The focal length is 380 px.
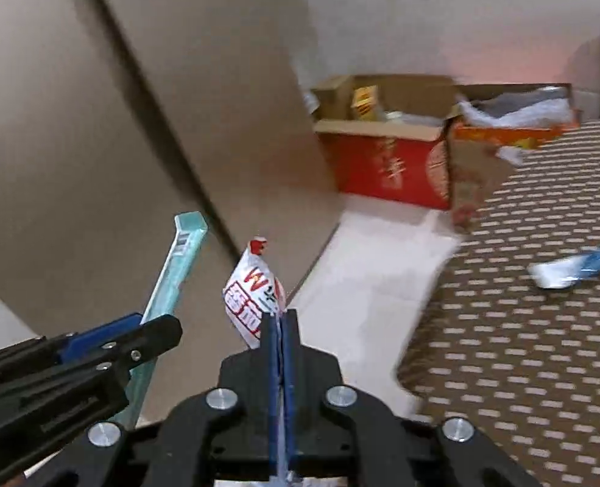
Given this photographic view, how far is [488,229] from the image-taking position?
0.233 metres

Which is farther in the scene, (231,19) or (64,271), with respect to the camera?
(231,19)

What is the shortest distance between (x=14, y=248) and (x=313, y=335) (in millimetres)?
802

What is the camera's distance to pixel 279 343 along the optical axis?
0.347 feet

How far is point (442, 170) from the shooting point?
112.0 cm

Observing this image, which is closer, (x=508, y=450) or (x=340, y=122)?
(x=508, y=450)

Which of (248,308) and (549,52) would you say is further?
(549,52)

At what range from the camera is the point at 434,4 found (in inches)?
36.49

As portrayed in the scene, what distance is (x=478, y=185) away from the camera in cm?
97.9

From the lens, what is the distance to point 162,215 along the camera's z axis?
726mm

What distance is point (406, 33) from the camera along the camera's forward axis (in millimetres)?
1059

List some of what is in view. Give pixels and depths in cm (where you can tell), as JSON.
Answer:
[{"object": "red-and-white wrapper", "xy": [252, 300], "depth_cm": 13.1}, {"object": "teal wrapper", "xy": [178, 265], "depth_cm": 21.1}, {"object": "blue-and-white wrapper", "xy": [599, 262]}]

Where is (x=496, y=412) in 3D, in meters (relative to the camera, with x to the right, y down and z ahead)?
(0.095, 0.081, 0.150)

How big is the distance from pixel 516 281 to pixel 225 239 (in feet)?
2.576

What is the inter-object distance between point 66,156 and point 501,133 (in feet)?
3.262

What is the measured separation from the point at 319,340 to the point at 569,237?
0.887 metres

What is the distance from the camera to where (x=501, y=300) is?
0.631 ft

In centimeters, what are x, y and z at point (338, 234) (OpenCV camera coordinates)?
(13.5, -3.3, 131.9)
